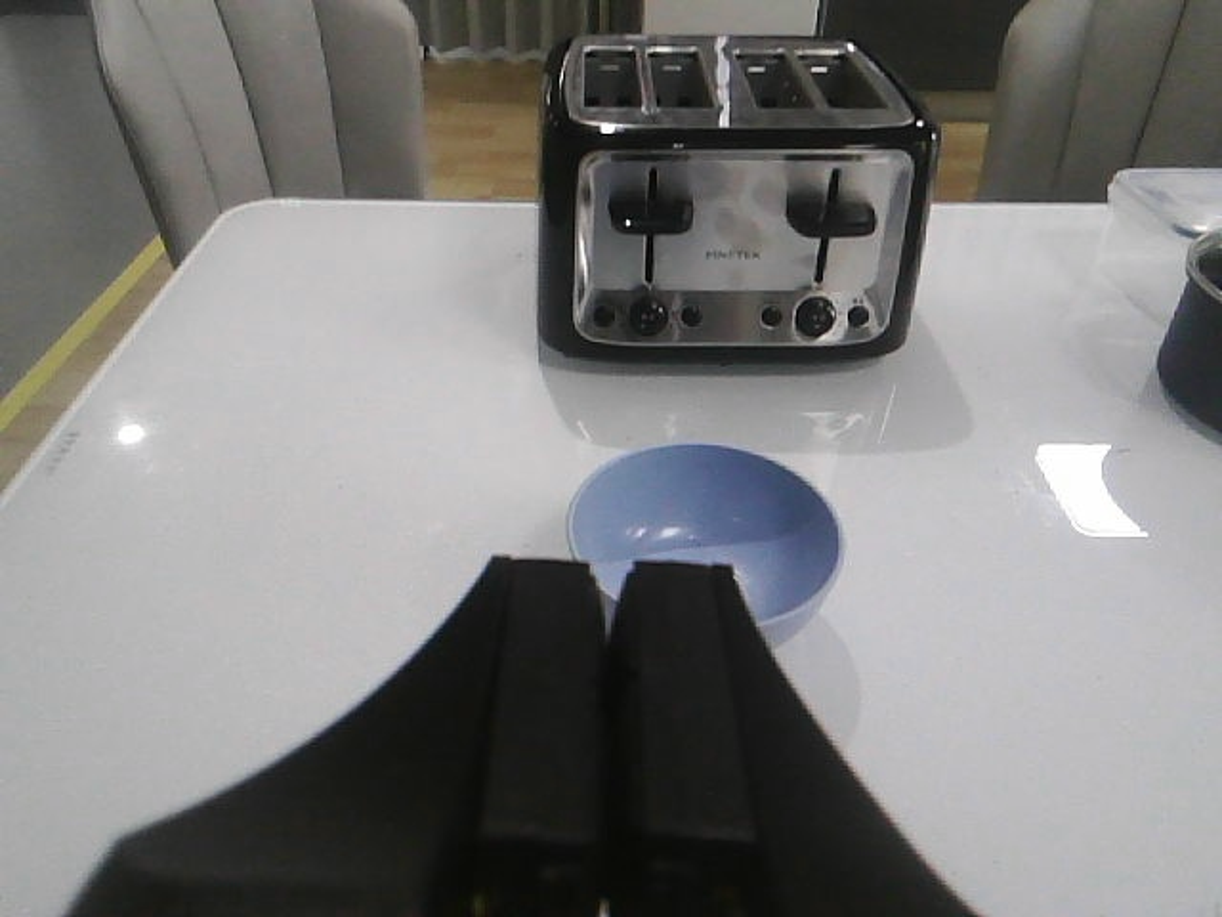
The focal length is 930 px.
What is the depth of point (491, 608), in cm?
10.4
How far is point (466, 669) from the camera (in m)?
0.09
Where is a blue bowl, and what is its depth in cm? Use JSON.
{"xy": [697, 505], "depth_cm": 51.5}
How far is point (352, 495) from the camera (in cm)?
55.5
